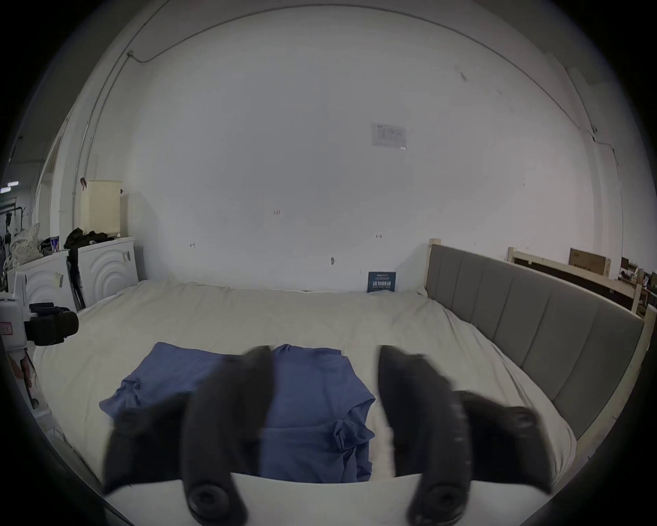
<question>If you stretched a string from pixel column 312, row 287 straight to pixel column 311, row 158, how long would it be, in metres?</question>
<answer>0.787</answer>
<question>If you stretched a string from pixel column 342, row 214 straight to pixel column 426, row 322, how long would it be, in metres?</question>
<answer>0.736</answer>
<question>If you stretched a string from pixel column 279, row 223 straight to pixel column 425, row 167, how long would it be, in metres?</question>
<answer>0.991</answer>
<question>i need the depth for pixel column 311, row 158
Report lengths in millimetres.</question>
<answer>1039</answer>
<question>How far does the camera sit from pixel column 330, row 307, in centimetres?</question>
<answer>90.3</answer>
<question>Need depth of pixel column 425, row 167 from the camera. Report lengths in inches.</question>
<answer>41.1</answer>
